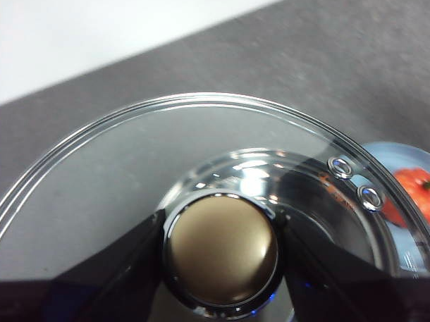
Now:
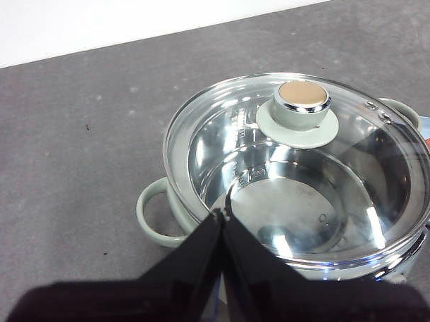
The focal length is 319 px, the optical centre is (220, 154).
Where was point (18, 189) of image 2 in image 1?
hidden
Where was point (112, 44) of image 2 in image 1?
[69, 77]
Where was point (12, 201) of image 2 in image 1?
hidden
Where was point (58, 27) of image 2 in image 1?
[8, 73]
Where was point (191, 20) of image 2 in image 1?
[148, 39]
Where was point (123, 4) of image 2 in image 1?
[74, 38]
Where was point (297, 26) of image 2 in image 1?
[258, 34]
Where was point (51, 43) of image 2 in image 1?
[4, 89]
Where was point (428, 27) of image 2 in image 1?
[389, 21]
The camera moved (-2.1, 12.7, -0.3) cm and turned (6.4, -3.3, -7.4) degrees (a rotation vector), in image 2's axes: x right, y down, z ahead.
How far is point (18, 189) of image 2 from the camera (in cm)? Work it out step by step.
Same point in image 1: hidden, so can't triangulate
Depth by eye ≈ 44.4 cm
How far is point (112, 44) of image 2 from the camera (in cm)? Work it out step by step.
Same point in image 1: (69, 77)
Lens distortion: small
Without the rotation = (69, 77) rotated by (-6.4, 3.3, 7.4) degrees = (102, 99)
Shift in y = 99 - 44 = 55 px
Pixels from centre = 99 - 154 = -55 px
Depth = (focal length · move down - pixels from centre · move ahead) / shift = (319 · 12.7 - (-55) · (-0.3)) / 55 = (4051.3 - 16.5) / 55 = 4034.8 / 55 = 73.4 cm
